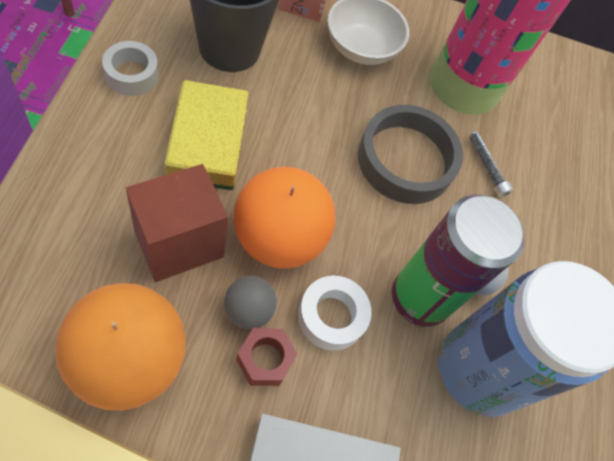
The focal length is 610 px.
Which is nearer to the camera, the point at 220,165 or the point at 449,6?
the point at 220,165

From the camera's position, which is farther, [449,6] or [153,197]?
[449,6]

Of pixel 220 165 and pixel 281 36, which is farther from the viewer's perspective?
pixel 281 36

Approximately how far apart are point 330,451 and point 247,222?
17.3 cm

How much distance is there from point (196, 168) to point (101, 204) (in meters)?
0.106

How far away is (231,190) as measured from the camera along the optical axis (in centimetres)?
52.3

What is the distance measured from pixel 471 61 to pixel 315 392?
324 millimetres

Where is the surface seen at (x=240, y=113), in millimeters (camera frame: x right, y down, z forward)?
(-58, -101, 526)

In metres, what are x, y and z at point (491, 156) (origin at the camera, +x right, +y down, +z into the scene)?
(0.179, -0.071, 0.586)

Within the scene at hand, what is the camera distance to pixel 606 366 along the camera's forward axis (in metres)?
0.351

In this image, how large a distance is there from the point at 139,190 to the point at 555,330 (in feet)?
0.945

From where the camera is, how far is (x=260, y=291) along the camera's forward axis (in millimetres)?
445

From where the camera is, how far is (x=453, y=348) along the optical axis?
1.483 ft

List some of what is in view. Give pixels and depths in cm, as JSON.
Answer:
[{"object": "bolt", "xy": [491, 167], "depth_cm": 56.6}, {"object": "block", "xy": [178, 221], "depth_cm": 42.3}, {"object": "jar", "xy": [536, 340], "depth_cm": 35.2}]

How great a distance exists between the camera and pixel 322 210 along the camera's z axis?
1.483 ft

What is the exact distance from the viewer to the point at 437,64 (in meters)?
0.598

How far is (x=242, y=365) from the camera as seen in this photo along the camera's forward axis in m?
0.445

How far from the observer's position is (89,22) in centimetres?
167.5
